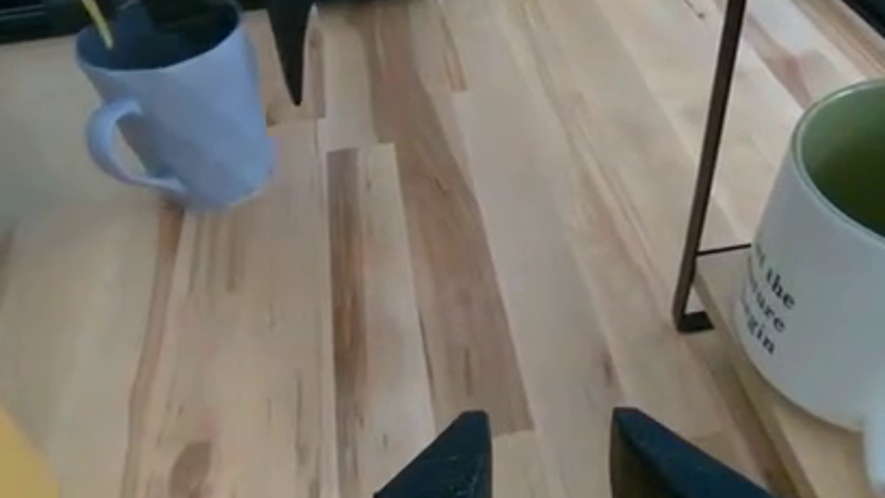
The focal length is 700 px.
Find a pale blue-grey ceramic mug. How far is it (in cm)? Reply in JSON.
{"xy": [182, 96], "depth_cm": 36.1}
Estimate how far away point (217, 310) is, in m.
0.370
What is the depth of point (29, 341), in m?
0.364
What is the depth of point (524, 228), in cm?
39.8
